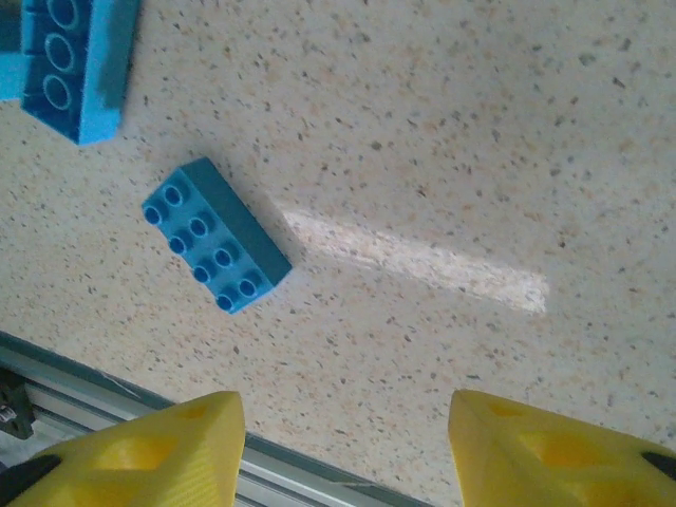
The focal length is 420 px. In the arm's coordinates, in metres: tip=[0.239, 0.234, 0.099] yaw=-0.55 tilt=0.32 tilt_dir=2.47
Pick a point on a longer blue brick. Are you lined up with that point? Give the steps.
Longer blue brick: pixel (217, 236)
Where the gripper would land: (412, 256)
Error right in the picture ≈ -0.079 m
Error up in the picture ≈ 0.008 m
Picture right, in the arm's axes = (cos(yaw), sin(yaw)) = (cos(-0.55), sin(-0.55)) = (0.853, -0.523)
Picture up, in the arm's axes = (-sin(yaw), cos(yaw)) = (0.523, 0.853)
Move = error right × picture right + error up × picture up = -0.079 × (0.853, -0.523) + 0.008 × (0.523, 0.853) = (-0.063, 0.048) m
Target = tip + move = (0.239, 0.234) + (-0.063, 0.048) = (0.176, 0.282) m
Distance to move = √((-0.063)² + 0.048²) = 0.079 m
Lined up (within 0.02 m)? 0.079 ≥ 0.02, so no
